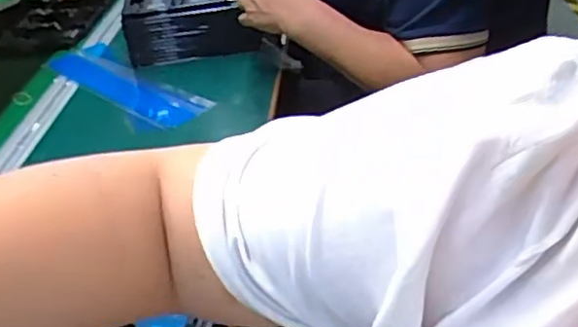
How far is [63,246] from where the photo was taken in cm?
27.2

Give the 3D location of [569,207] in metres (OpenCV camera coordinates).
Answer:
(0.089, 0.014, 0.196)

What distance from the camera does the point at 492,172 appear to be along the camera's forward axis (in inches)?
7.83

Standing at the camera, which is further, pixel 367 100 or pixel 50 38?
pixel 50 38

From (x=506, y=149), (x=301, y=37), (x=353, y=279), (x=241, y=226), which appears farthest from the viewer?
(x=301, y=37)

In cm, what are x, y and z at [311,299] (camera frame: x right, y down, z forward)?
(0.9, 5.7, 26.1)

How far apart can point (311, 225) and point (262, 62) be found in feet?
2.249

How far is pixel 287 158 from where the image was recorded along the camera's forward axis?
28.1cm

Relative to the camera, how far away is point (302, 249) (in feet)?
0.843

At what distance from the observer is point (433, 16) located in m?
0.694

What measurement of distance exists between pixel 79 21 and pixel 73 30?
0.065 metres

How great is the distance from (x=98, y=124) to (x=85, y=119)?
0.94 inches

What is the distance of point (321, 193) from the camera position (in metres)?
0.262

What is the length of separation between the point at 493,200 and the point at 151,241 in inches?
6.72

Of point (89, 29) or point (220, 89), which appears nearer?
point (220, 89)

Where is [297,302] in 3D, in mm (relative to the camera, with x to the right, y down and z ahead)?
(4, 59, 265)

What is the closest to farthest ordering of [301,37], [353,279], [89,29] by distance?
[353,279]
[301,37]
[89,29]

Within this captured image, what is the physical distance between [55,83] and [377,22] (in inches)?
19.28

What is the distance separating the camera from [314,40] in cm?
80.6

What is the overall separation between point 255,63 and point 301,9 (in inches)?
6.22

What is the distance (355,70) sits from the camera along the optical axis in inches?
30.54

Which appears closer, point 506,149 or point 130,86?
point 506,149

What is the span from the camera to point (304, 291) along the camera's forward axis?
0.857 ft
